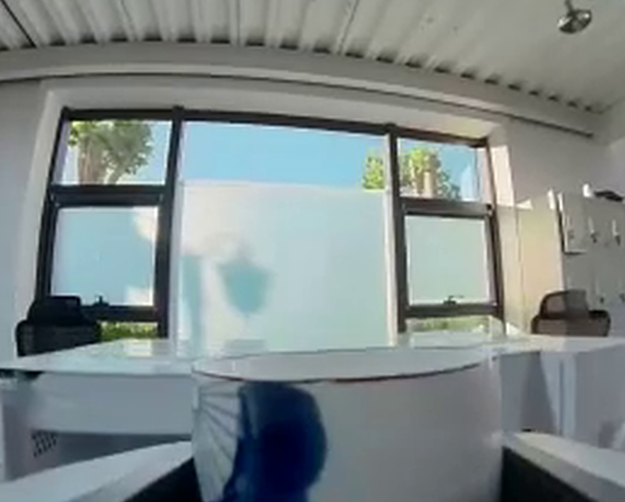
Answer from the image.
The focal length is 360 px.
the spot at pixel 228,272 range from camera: 252 cm
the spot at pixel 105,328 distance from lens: 229 cm
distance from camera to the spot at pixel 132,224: 246 cm
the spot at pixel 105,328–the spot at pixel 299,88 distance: 217 cm
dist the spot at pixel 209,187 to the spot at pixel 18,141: 139 cm
